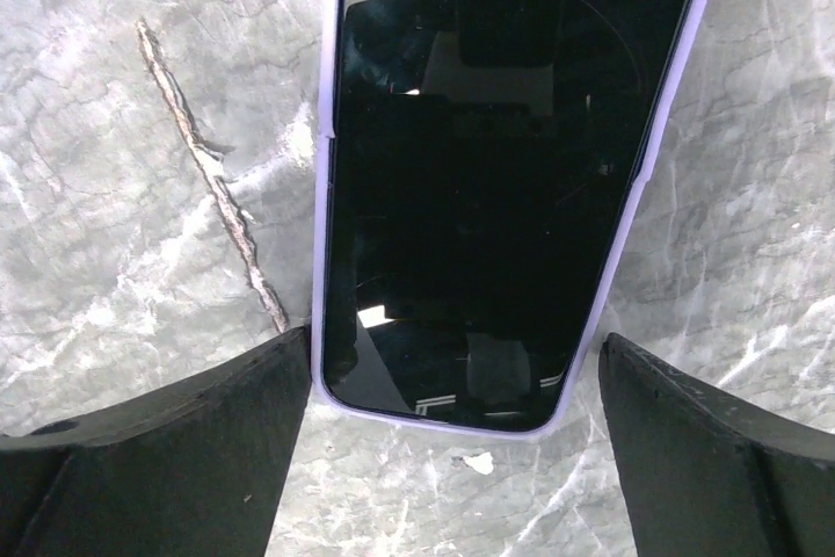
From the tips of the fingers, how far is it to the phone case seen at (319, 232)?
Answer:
Estimated at 0.050 metres.
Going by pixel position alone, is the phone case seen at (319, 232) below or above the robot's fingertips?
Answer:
The phone case seen at (319, 232) appears above the robot's fingertips in the shot.
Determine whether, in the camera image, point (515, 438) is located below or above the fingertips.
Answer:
In the camera image, point (515, 438) is below the fingertips.
